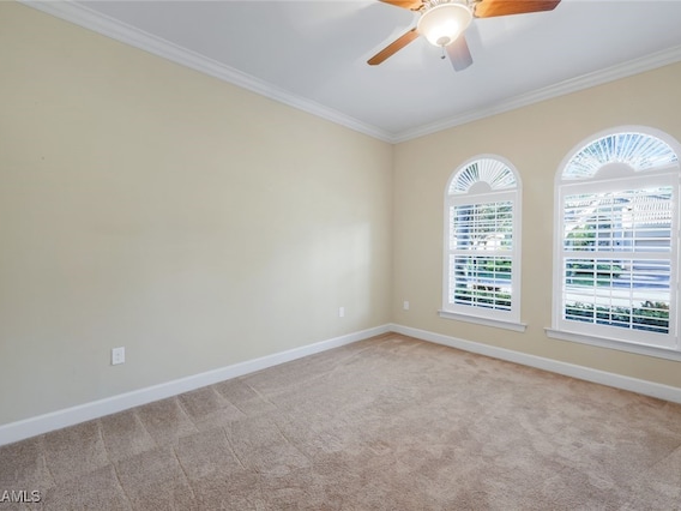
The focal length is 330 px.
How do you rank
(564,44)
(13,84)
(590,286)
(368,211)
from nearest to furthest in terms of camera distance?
1. (13,84)
2. (564,44)
3. (590,286)
4. (368,211)

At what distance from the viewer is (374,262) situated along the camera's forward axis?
181 inches

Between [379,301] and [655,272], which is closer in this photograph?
[655,272]

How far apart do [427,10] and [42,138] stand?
101 inches

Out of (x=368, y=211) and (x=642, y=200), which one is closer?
(x=642, y=200)

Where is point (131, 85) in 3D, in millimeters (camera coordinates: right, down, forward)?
(-1623, -1316, 2530)

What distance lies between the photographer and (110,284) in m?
2.43

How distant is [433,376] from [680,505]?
1778 mm

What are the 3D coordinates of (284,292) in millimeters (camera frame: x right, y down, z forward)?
(-604, 397, 3532)

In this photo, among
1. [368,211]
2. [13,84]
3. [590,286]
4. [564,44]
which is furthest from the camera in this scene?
[368,211]

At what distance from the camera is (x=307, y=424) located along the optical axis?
235cm

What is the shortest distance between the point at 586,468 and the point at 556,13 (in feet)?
9.65

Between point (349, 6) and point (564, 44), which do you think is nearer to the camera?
point (349, 6)

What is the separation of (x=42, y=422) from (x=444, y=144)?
4665 millimetres

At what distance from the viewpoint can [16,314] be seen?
208cm

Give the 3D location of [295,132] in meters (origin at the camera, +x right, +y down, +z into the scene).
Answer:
(-0.50, -1.36, 3.61)

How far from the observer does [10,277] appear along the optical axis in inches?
81.3

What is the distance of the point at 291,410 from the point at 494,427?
4.89 ft

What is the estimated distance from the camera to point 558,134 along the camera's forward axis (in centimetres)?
329

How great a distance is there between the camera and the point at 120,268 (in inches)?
97.4

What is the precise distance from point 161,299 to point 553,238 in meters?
3.74

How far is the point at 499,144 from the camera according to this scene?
12.1ft

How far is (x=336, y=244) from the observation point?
4078 millimetres
